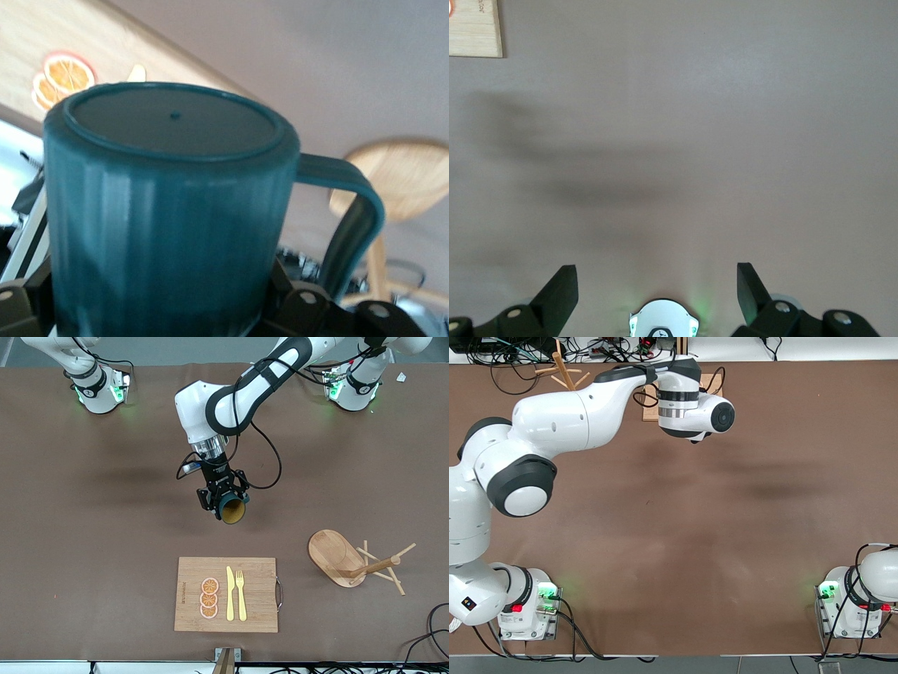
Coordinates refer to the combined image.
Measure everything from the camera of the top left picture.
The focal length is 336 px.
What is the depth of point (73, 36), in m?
0.334
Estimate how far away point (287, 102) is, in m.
0.375
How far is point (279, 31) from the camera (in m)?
0.303
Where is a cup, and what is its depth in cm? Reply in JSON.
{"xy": [166, 204], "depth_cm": 7.7}
